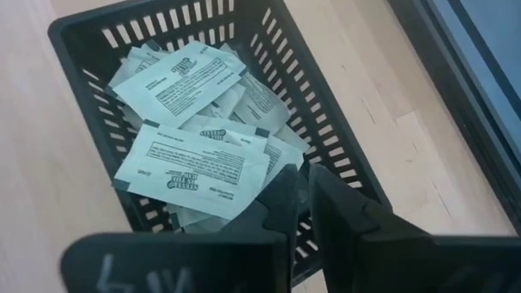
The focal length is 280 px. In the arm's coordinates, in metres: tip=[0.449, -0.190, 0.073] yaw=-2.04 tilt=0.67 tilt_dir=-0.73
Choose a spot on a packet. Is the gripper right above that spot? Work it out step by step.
Packet: pixel (197, 173)
Where the gripper would land: (265, 199)
Offset right in the picture ≈ -0.042 m
Offset up in the picture ≈ 0.009 m
Picture right, in the arm's axes = (cos(yaw), sin(yaw)) = (cos(-2.04), sin(-2.04)) = (-0.452, -0.892)
Picture up, in the arm's axes = (-sin(yaw), cos(yaw)) = (0.892, -0.452)
Move = offset right × picture right + offset up × picture up = -0.042 × (-0.452, -0.892) + 0.009 × (0.892, -0.452) = (0.027, 0.033) m
Target = tip + move = (0.449, -0.190) + (0.027, 0.033) = (0.476, -0.157) m
Length of the move = √(0.027² + 0.033²) = 0.043 m
Lined up (within 0.02 m)? 0.043 ≥ 0.02, so no
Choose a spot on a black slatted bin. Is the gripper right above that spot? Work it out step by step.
Black slatted bin: pixel (215, 14)
Where the gripper would land: (265, 199)
Offset right in the picture ≈ -0.039 m
Offset up in the picture ≈ 0.104 m
Picture right, in the arm's axes = (cos(yaw), sin(yaw)) = (cos(-2.04), sin(-2.04)) = (-0.452, -0.892)
Picture up, in the arm's axes = (-sin(yaw), cos(yaw)) = (0.892, -0.452)
Move = offset right × picture right + offset up × picture up = -0.039 × (-0.452, -0.892) + 0.104 × (0.892, -0.452) = (0.110, -0.012) m
Target = tip + move = (0.449, -0.190) + (0.110, -0.012) = (0.559, -0.202) m
Length of the move = √(0.110² + (-0.012)²) = 0.111 m
Lined up (within 0.02 m)? 0.111 ≥ 0.02, so no
